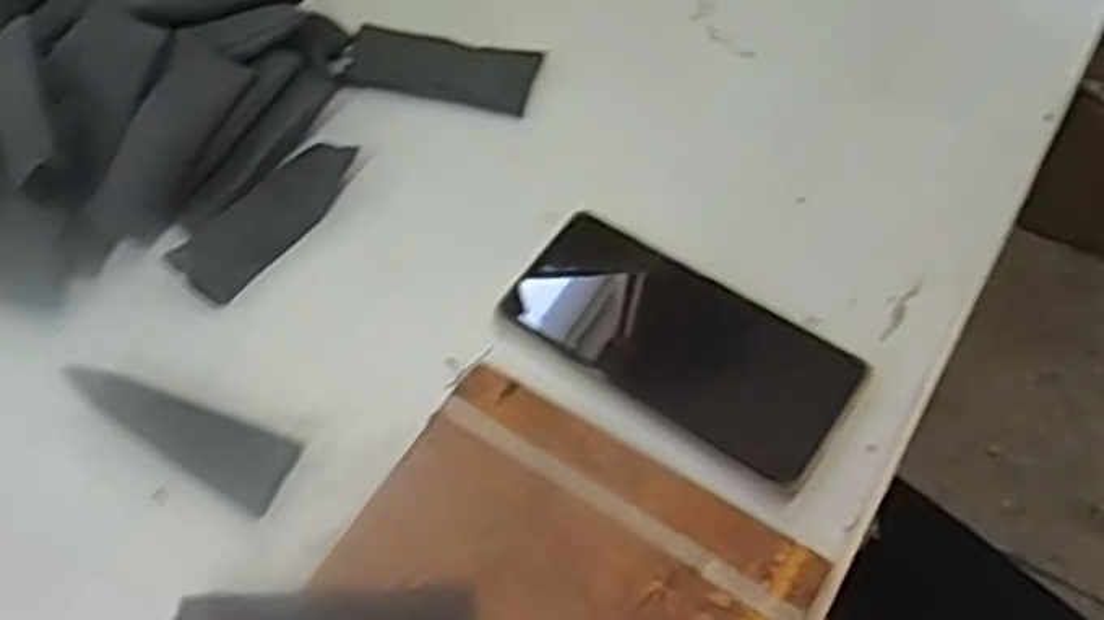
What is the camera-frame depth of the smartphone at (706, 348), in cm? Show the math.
Opposite edges: (533, 261), (834, 427)
Real size parallel to the image plane ≈ 15.8 cm
Apparent size = √((834 − 533)² + (427 − 261)²) = 344 px
Focal length ≈ 1030 px
Depth = focal length × real size / apparent size = 1030 × 15.8 / 344 = 47.3 cm
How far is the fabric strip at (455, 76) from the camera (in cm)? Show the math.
Opposite edges: (349, 51), (532, 85)
Real size parallel to the image plane ≈ 10.4 cm
Apparent size = √((532 − 349)² + (85 − 51)²) = 186 px
Depth = focal length × real size / apparent size = 1030 × 10.4 / 186 = 57.6 cm
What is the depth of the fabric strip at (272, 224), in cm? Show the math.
Opposite edges: (189, 283), (357, 151)
Real size parallel to the image plane ≈ 10.8 cm
Apparent size = √((357 − 189)² + (283 − 151)²) = 214 px
Depth = focal length × real size / apparent size = 1030 × 10.8 / 214 = 52.0 cm
